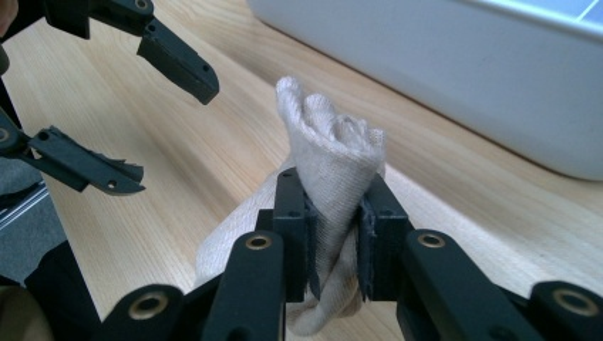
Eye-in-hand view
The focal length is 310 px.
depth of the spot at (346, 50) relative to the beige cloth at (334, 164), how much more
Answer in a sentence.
The additional distance from the camera to the spot at (346, 50), beyond the beige cloth at (334, 164), is 0.127 m.

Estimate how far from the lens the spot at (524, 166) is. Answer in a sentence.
From where the picture was taken, the spot at (524, 166) is about 0.159 m away.

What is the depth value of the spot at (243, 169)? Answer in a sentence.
The range from the camera to the spot at (243, 169) is 0.198 m.

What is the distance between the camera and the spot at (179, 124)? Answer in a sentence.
The spot at (179, 124) appears at a camera distance of 0.234 m.

